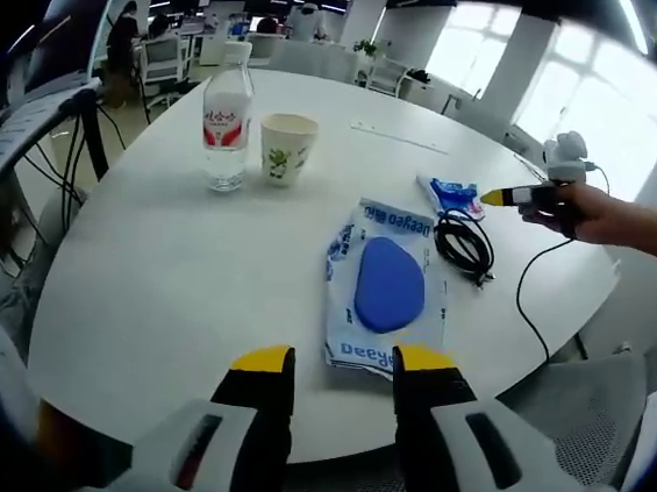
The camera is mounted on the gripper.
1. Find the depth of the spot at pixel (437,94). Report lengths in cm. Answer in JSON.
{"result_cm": 281.3}
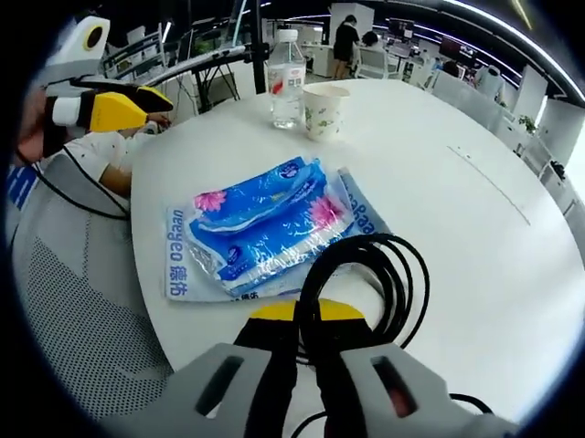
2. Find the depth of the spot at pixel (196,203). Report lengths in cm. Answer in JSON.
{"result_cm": 17.1}
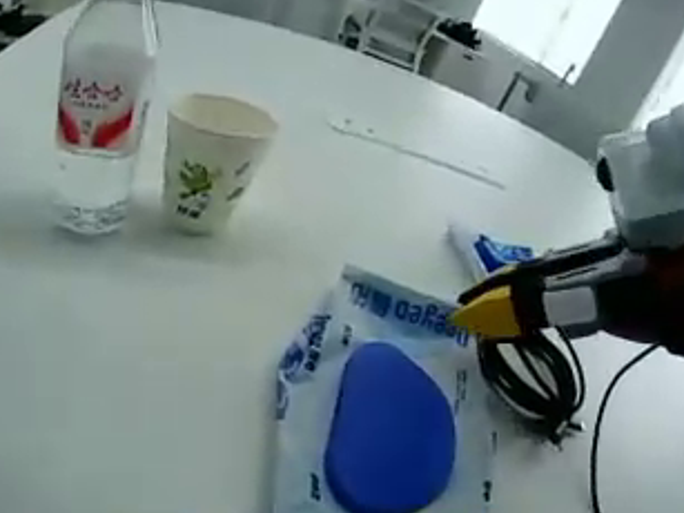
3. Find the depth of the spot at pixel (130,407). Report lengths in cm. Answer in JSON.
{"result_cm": 19.4}
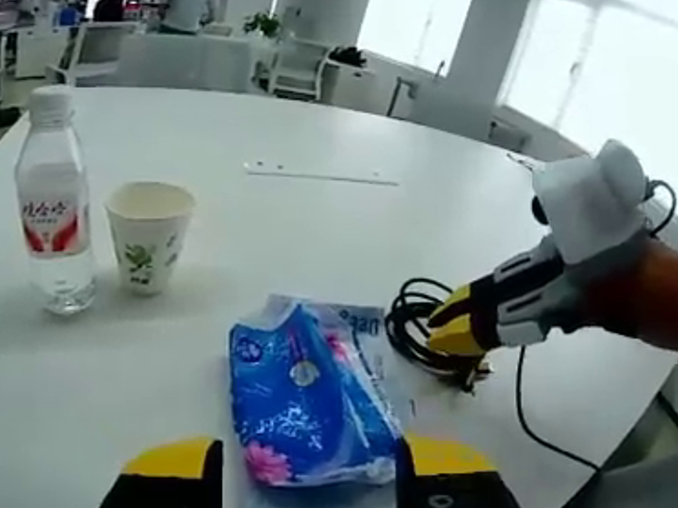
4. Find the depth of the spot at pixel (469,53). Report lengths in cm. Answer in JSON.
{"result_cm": 296.5}
